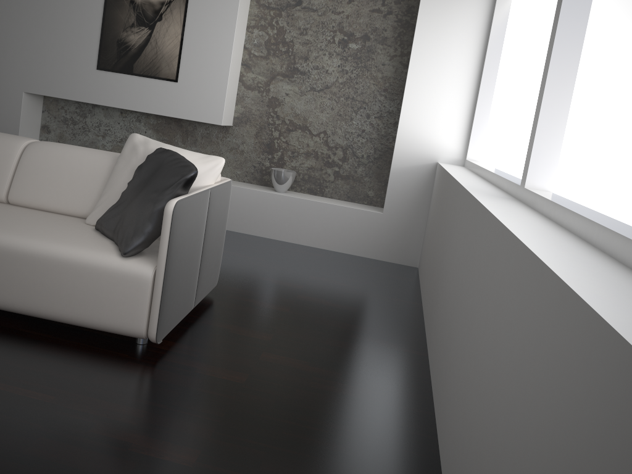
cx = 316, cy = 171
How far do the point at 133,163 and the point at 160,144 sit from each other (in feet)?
0.54

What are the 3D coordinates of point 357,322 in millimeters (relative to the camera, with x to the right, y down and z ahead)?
(229, 830, 2992)

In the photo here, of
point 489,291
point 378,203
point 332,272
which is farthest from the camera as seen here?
point 378,203

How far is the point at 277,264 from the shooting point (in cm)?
385

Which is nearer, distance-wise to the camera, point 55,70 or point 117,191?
point 117,191

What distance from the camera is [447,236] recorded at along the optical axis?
277 cm

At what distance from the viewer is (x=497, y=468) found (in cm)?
116

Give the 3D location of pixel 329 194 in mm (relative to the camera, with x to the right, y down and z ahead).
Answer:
(116, 201, 4752)

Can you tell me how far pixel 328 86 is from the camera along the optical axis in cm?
468

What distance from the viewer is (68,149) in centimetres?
292

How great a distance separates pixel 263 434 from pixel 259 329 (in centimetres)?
87

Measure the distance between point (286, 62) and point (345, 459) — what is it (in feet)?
11.6

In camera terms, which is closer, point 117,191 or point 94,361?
point 94,361

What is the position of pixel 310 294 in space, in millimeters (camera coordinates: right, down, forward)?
(-32, 751, 3336)

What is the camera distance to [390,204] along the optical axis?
4396 mm

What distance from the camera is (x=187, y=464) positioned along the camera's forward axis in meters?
1.62

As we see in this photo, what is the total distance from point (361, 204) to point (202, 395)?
2.86 metres

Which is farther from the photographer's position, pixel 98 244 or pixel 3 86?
pixel 3 86

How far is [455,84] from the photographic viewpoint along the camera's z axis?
4248mm

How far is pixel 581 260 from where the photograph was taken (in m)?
1.17

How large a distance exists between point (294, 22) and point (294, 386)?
3.30 meters

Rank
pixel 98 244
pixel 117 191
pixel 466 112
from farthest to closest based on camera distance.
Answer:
1. pixel 466 112
2. pixel 117 191
3. pixel 98 244

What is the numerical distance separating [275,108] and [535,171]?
114 inches
